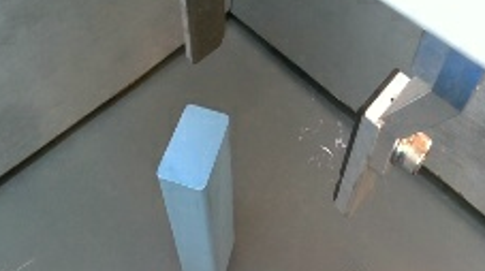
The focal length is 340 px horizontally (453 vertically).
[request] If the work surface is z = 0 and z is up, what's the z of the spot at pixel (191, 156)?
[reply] 10 cm
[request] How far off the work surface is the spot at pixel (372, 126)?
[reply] 16 cm
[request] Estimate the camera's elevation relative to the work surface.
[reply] 23 cm
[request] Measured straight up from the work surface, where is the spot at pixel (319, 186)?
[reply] 0 cm
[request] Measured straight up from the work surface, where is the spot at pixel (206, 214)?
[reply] 8 cm
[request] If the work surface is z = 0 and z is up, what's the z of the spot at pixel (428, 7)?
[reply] 19 cm
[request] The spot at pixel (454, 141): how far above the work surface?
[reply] 3 cm
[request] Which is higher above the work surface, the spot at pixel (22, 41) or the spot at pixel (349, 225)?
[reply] the spot at pixel (22, 41)
